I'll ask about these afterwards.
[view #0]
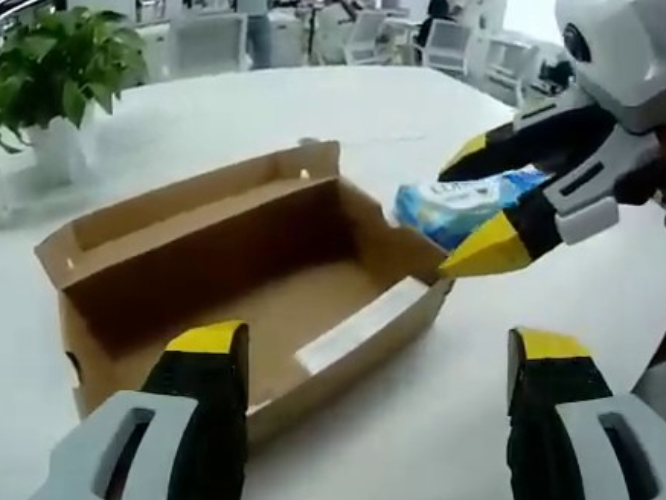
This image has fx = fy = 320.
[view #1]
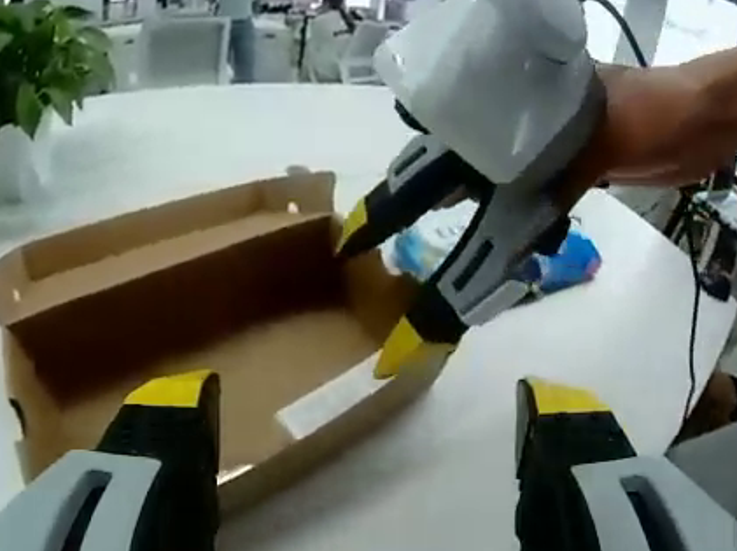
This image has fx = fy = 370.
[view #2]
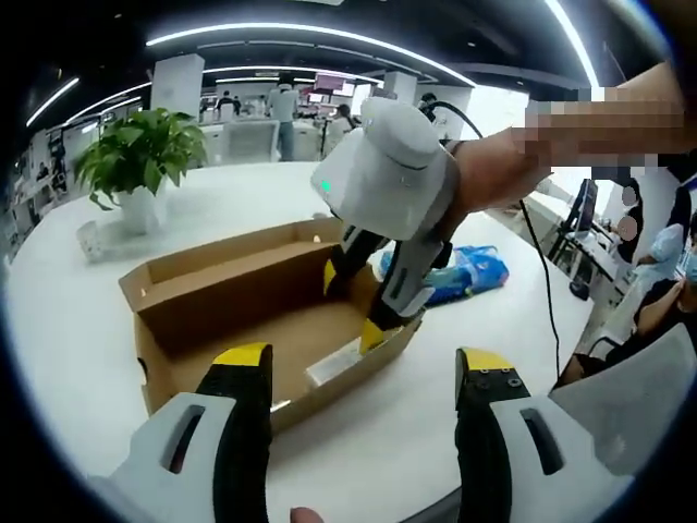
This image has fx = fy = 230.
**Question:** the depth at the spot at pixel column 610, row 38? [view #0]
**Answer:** Roughly 7.2 cm

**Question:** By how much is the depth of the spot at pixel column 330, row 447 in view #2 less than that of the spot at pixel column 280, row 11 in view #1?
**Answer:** 270.2 cm

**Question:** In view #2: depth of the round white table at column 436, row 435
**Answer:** Roughly 19.3 cm

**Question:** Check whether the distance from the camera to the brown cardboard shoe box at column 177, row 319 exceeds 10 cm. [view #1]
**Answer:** Yep

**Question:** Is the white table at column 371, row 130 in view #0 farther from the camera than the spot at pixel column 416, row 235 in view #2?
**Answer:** Yep

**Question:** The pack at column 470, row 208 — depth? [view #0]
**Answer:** Roughly 33.2 cm

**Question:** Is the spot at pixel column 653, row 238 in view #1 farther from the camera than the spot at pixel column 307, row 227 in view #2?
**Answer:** Yep

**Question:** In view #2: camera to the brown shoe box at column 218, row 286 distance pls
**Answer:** Roughly 21.8 cm

